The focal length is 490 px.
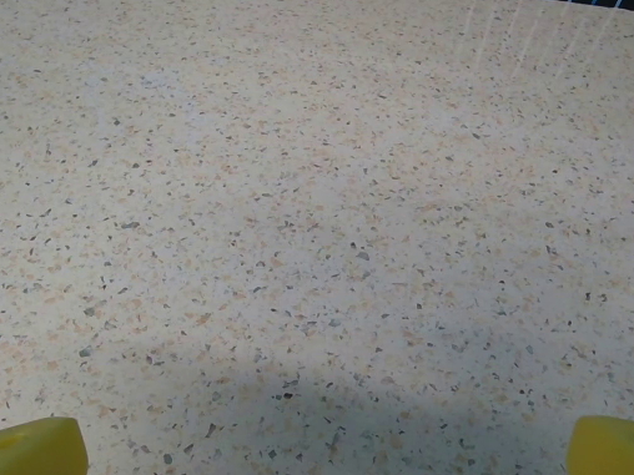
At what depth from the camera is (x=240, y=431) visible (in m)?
0.16

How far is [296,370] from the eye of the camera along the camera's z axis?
17.3cm

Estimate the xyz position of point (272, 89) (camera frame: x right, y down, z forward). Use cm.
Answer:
(-2.5, -8.4, 28.3)

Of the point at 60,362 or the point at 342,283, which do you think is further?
the point at 342,283

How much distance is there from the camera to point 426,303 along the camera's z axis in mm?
194

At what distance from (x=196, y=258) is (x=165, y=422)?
0.225ft

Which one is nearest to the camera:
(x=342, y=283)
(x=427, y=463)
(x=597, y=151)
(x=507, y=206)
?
(x=427, y=463)

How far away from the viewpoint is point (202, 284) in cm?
19.4

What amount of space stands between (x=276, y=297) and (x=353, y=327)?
3.3cm

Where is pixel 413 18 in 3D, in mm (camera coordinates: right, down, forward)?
(68, -153, 346)

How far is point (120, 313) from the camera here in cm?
18.4

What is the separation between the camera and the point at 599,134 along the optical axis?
0.895 ft

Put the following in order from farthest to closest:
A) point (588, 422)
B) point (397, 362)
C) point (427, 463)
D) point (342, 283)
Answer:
point (342, 283)
point (397, 362)
point (427, 463)
point (588, 422)

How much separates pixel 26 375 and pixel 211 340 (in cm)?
6.4

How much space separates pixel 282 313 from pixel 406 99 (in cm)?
15.8

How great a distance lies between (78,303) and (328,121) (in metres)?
0.15

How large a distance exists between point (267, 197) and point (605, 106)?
0.696 ft

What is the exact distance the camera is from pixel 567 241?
0.22 meters

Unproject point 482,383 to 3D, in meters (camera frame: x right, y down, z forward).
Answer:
(0.060, 0.053, 0.173)

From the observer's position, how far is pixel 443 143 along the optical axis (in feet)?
0.85

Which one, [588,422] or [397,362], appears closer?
[588,422]

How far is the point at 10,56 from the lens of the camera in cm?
29.0

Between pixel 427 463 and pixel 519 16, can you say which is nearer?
pixel 427 463
